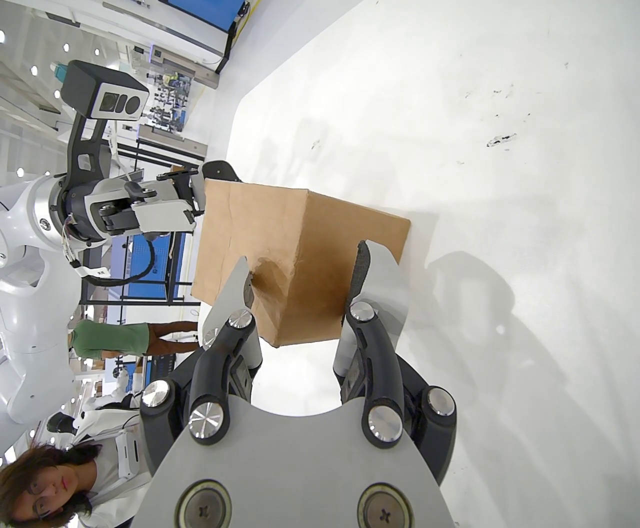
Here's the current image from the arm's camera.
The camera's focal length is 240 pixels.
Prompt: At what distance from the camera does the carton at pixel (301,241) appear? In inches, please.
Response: 4.3

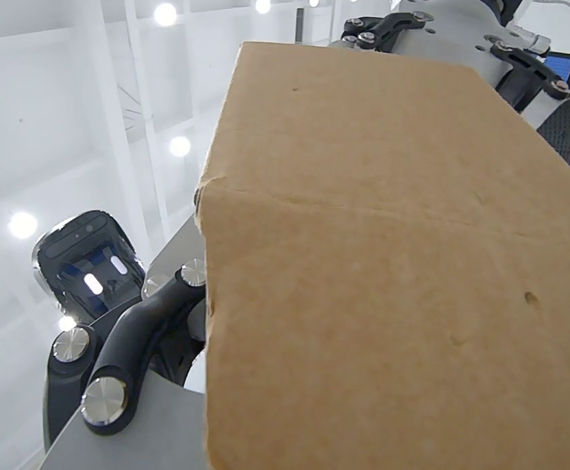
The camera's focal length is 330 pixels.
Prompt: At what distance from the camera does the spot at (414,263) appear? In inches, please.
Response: 2.1

